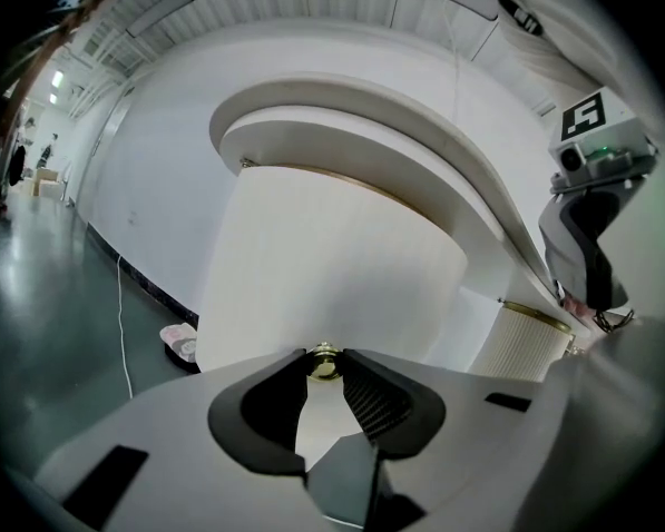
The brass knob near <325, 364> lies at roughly 10.0 cm from the camera.
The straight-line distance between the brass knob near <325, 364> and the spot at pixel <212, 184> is 98.0 cm.
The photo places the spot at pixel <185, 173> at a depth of 69.9 cm.
